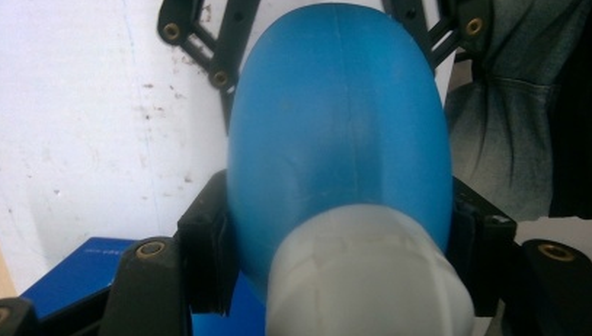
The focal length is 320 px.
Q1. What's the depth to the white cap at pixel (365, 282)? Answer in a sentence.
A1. It's roughly 0.053 metres from the lens.

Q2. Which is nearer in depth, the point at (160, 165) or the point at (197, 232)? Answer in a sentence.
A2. It looks like the point at (197, 232) is nearer.

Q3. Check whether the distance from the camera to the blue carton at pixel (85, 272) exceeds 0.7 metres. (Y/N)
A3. N.

